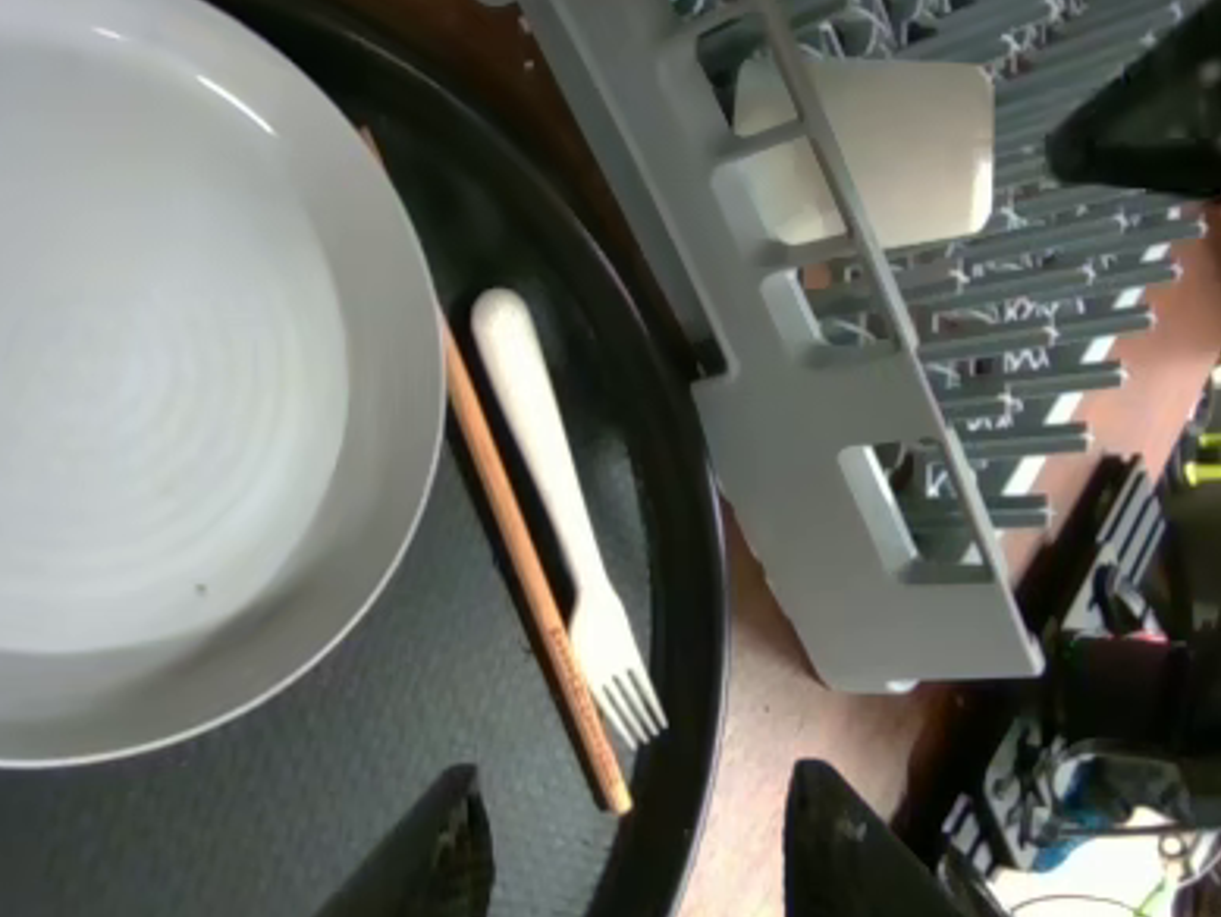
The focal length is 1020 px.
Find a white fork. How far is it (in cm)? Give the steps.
Position in the image: (500, 325)
Endpoints: (489, 294), (639, 744)
Size in pixels = sqrt((639 - 489)**2 + (744 - 294)**2) = 474 px
Physical size ~ 16.5 cm
Distance from the camera = focal length * physical size / size in pixels = 1020 * 16.5 / 474 = 35.5 cm
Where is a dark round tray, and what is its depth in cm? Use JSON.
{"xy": [164, 858], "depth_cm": 25.8}
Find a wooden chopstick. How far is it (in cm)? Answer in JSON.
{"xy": [550, 626], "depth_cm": 34.0}
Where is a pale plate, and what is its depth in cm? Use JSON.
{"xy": [39, 343], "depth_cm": 24.5}
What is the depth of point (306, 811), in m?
0.28
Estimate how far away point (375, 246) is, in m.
0.29
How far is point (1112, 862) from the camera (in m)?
0.61
